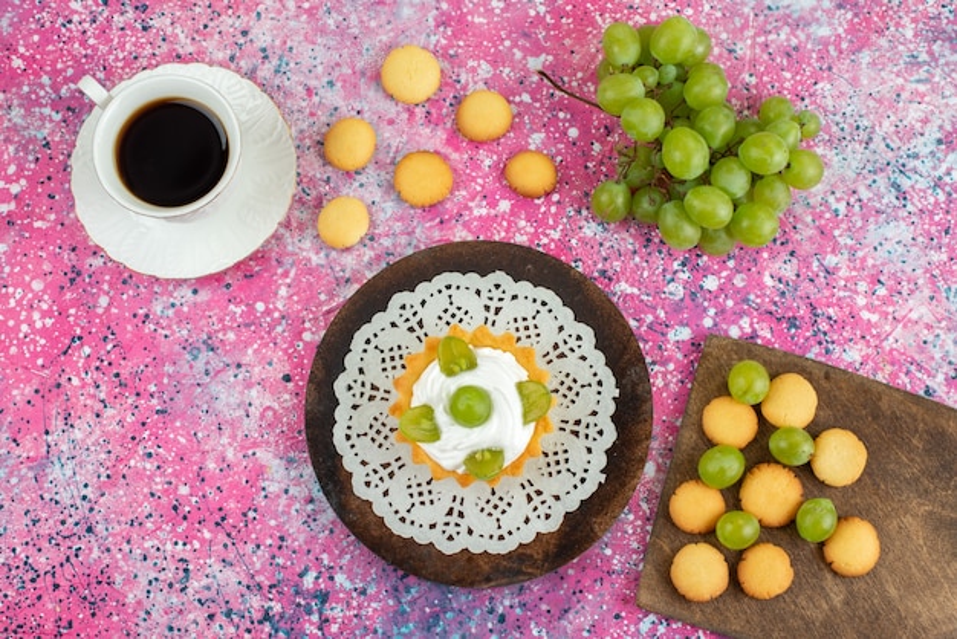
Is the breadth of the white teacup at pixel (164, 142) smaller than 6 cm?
No
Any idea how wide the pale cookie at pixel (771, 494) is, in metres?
Roughly 0.040 m
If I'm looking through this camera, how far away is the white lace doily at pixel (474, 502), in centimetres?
Roughly 82.1 cm
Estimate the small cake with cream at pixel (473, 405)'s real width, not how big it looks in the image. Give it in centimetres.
Roughly 9.2 cm
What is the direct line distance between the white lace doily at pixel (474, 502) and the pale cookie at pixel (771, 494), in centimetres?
Roughly 18.1 cm
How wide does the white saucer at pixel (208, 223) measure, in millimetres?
Roughly 133 mm
